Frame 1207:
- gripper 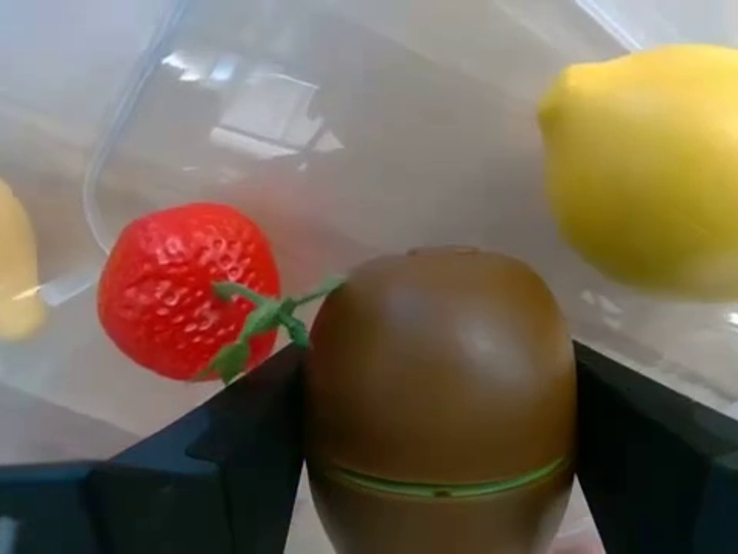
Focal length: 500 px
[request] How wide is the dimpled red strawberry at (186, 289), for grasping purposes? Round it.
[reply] Around 4 cm.
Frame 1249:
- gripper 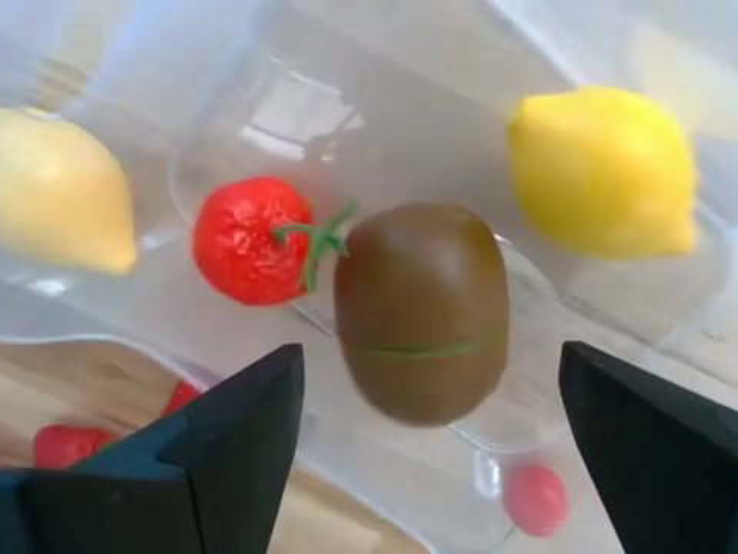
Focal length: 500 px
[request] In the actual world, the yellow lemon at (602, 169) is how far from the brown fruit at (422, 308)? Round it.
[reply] Around 6 cm.
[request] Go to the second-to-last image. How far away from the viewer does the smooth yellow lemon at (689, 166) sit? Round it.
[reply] Around 8 cm.
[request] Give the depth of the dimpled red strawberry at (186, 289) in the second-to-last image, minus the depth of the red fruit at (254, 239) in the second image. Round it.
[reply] -4 cm.
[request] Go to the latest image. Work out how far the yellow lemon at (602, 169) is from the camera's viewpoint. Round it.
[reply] Around 12 cm.
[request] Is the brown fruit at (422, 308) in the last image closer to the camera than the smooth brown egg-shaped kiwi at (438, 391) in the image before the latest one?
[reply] Nope.
